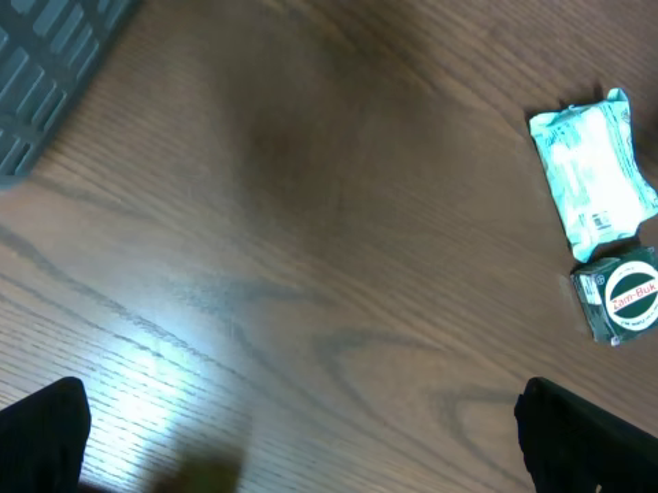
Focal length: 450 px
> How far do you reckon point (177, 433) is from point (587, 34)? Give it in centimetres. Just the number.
46.1
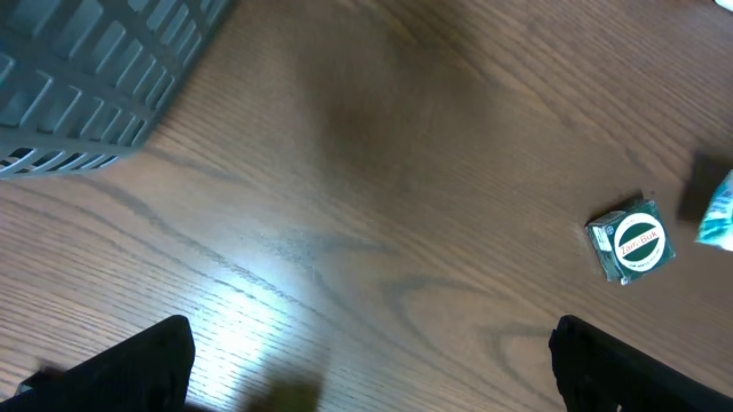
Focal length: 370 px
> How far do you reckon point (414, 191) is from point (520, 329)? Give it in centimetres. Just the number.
17.2
